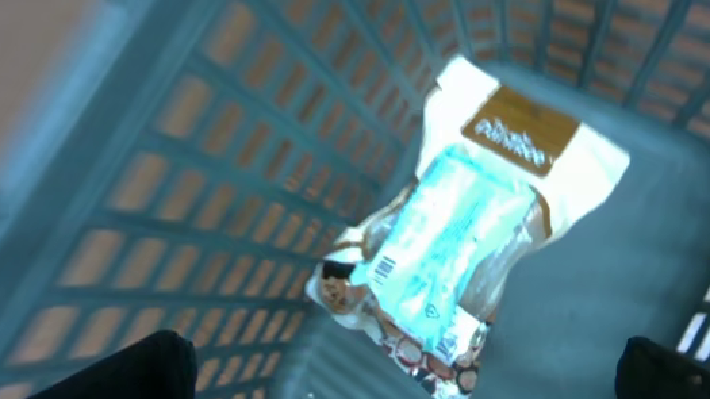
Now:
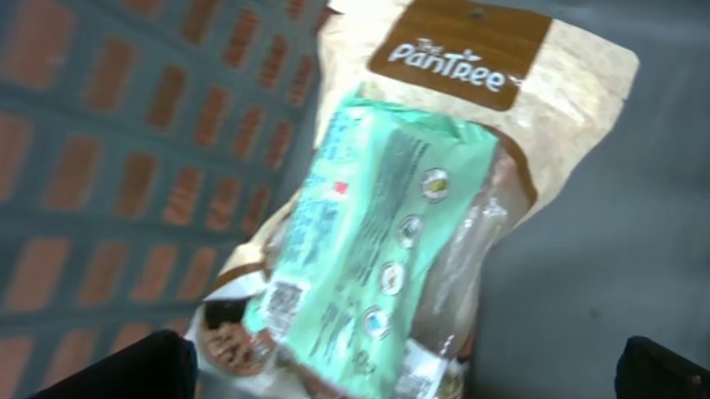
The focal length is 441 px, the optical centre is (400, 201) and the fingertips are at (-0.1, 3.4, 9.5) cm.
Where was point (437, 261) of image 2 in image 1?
[484, 261]
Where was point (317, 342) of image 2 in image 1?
[402, 296]
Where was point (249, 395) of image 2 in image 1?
[339, 327]
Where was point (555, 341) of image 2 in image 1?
[545, 326]
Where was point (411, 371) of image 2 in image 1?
[456, 325]
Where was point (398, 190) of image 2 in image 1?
[471, 213]
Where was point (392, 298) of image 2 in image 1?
[458, 276]
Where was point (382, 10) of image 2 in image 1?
[473, 95]
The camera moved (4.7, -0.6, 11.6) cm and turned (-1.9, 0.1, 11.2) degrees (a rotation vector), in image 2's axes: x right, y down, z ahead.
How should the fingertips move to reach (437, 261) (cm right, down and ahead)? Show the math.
Same point in image 1: (484, 261)
Lens distortion: small
Without the rotation = (484, 261) rotated by (1.9, -0.1, -11.2) degrees = (492, 229)
Parallax in x = 492 - 437 = 55 px
Pixels from centre = 492 - 400 = 92 px
Depth = (focal length * move right - pixels from centre * move ahead) / parallax = (441 * 4.7 - 92 * 11.6) / 55 = (2072.7 - 1067.2) / 55 = 1005.5 / 55 = 18.3 cm
Right of the camera = (x - centre x) * depth / focal length = (437 - 400) * 18.3 / 441 = 1.5 cm
Down from the camera = (y - centre y) * depth / focal length = (261 - 201) * 18.3 / 441 = 2.5 cm
From the fingertips = (right, down, depth) - fingertips = (1.5, 2.5, 18.3) - (-0.1, 3.4, 9.5) = (1.6, -0.9, 8.8) cm
Between the fingers? no
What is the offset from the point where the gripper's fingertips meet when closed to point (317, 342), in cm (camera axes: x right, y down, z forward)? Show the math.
Same point in image 1: (402, 296)
Lens distortion: small
Without the rotation = (402, 296) rotated by (1.9, -0.1, -11.2) degrees = (418, 279)
Parallax in x = 418 - 317 = 101 px
Pixels from centre = 418 - 400 = 18 px
Depth = (focal length * move right - pixels from centre * move ahead) / parallax = (441 * 4.7 - 18 * 11.6) / 101 = (2072.7 - 208.8) / 101 = 1863.9 / 101 = 18.5 cm
Right of the camera = (x - centre x) * depth / focal length = (317 - 400) * 18.5 / 441 = -3.5 cm
Down from the camera = (y - centre y) * depth / focal length = (342 - 201) * 18.5 / 441 = 5.9 cm
From the fingertips = (right, down, depth) - fingertips = (-3.5, 5.9, 18.5) - (-0.1, 3.4, 9.5) = (-3.4, 2.5, 9.0) cm
Between the fingers? no
